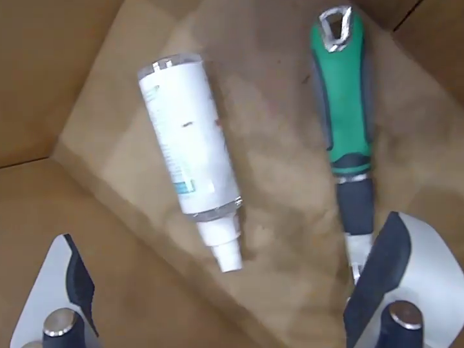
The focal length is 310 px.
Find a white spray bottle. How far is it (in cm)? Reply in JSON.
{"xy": [188, 140], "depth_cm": 17.9}
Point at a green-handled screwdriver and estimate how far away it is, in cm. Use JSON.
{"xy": [343, 102], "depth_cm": 16.3}
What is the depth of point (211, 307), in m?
0.255
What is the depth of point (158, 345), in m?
0.202
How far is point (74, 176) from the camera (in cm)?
25.1
